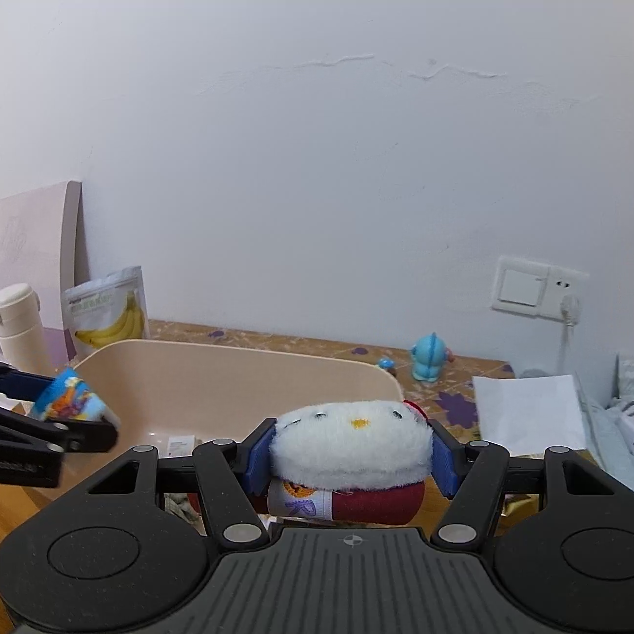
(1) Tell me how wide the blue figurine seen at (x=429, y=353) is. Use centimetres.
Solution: Somewhere near 6.4 centimetres.
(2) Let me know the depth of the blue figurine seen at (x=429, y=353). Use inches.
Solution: The depth is 19.0 inches.
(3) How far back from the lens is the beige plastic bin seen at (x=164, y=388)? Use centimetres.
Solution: It's roughly 33.4 centimetres from the lens.
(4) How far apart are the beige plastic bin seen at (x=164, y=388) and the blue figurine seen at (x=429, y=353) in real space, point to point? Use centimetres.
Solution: Roughly 33.2 centimetres.
